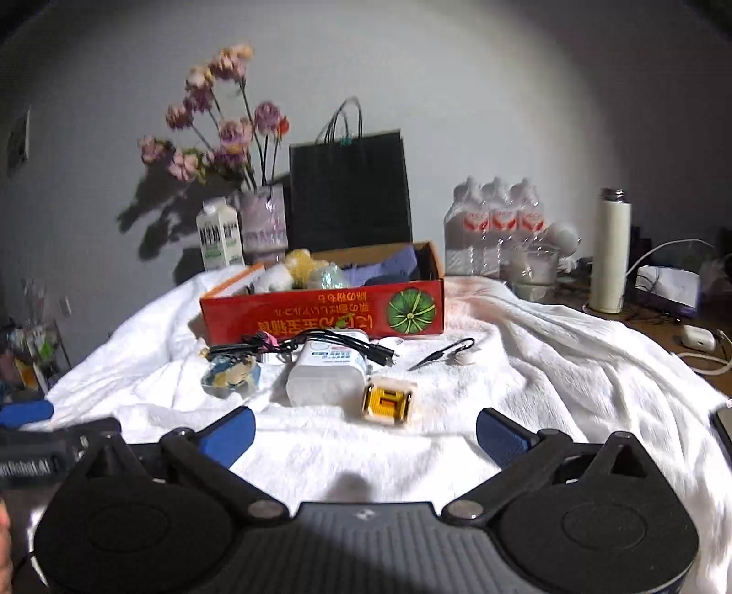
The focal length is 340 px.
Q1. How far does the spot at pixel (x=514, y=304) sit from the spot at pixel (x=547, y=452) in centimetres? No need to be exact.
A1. 34

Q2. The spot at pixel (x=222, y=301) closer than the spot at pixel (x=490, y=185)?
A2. Yes

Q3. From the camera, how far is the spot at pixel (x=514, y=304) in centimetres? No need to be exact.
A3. 38

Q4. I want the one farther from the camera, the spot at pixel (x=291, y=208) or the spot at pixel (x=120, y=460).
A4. spot at pixel (x=291, y=208)

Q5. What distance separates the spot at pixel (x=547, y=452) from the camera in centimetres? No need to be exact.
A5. 7

